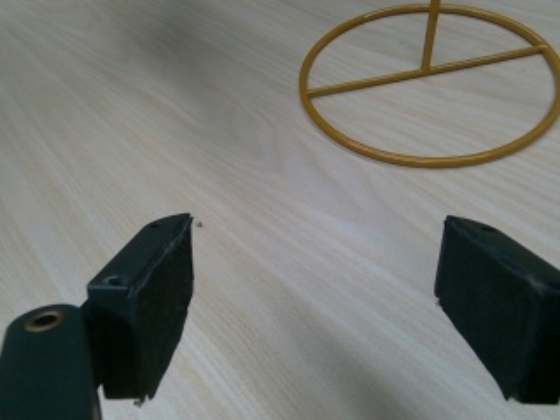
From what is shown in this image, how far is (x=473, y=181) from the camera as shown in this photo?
19.4 centimetres

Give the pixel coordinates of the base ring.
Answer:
[434,90]

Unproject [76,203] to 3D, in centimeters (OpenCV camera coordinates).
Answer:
(-12.1, -0.4, 22.5)

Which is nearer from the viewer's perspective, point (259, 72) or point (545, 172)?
point (545, 172)

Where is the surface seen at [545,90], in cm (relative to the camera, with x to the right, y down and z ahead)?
(15.5, -7.0, 22.2)

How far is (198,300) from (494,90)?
8.22 inches

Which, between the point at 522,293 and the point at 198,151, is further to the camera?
the point at 198,151

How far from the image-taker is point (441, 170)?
7.91 inches

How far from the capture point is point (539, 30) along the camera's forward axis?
25.5 cm

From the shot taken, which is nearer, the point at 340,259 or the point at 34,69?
the point at 340,259

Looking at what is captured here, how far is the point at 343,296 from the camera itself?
0.169 meters

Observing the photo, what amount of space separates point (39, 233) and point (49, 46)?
0.217 m

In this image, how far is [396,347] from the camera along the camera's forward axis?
0.505 feet

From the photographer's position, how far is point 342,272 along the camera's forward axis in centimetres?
17.6

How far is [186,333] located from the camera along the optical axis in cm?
17.0

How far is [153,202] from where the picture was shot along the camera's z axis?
217 millimetres

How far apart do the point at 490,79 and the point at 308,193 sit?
138 mm

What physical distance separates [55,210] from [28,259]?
0.108 feet
